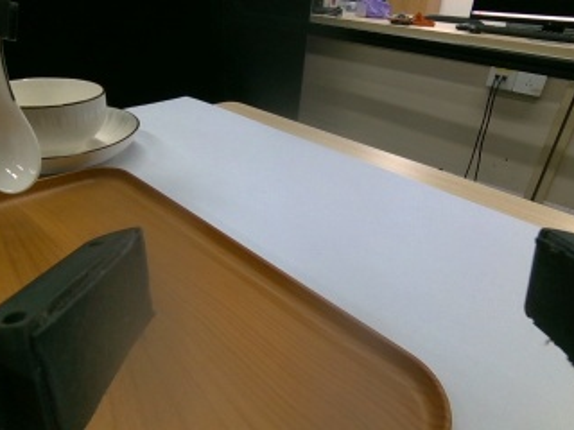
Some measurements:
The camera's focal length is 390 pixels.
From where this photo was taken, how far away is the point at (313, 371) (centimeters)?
20.8 cm.
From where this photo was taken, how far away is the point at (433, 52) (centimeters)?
121.0 cm.
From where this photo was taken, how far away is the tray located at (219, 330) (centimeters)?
23.0 cm.
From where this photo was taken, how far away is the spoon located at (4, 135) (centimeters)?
27.8 cm.
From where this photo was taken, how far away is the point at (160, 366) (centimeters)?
20.8 cm.
